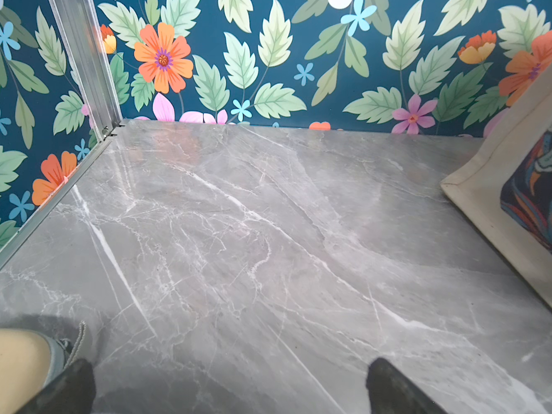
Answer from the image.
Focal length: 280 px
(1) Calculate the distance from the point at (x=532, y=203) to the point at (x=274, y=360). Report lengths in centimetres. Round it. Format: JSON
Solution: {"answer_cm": 23}
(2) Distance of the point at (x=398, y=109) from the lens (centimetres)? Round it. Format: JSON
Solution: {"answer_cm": 43}
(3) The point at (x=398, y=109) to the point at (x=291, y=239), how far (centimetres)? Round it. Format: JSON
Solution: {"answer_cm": 28}
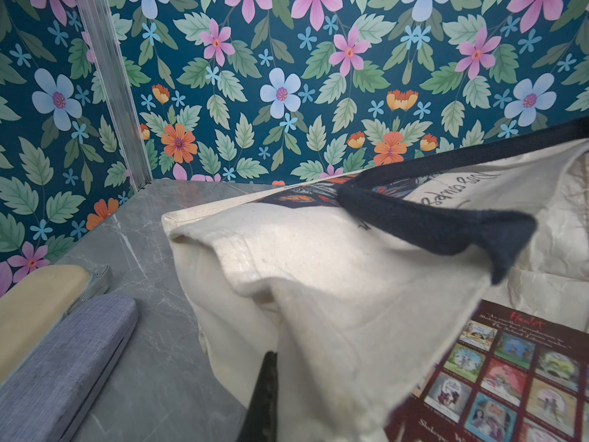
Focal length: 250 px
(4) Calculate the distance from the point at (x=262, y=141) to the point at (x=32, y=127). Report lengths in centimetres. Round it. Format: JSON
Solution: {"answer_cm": 39}
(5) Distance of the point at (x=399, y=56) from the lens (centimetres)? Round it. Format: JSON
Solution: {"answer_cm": 48}
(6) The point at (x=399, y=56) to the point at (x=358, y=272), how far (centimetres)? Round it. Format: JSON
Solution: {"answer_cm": 52}
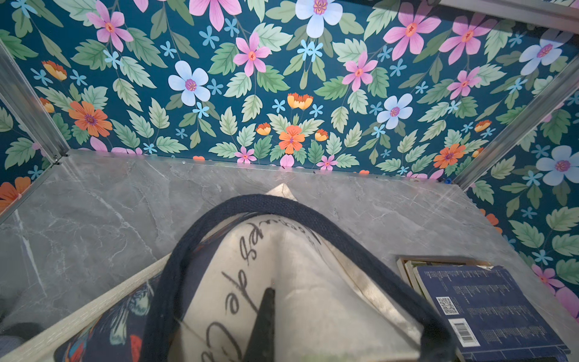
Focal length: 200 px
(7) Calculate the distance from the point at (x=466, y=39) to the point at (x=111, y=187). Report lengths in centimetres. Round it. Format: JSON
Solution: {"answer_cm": 81}
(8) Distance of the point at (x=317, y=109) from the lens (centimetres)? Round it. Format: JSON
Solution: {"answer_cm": 50}
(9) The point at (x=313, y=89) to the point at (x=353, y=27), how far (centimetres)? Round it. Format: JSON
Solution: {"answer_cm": 13}
